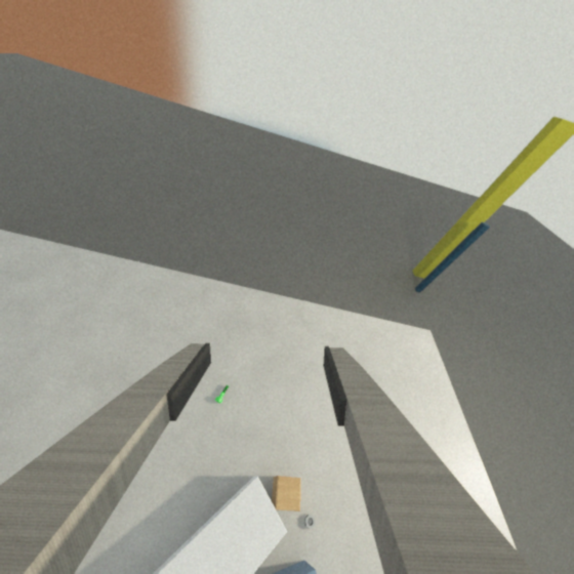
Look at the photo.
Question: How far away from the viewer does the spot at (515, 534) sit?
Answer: around 0.90 meters

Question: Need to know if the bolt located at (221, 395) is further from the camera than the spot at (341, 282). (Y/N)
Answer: N

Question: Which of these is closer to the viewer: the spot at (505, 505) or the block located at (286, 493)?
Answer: the block located at (286, 493)

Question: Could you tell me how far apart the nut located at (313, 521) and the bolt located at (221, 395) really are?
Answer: around 0.17 meters

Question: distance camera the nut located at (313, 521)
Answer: around 0.24 meters

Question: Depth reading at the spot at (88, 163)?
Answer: around 1.90 meters

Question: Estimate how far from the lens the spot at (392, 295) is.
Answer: around 1.70 meters

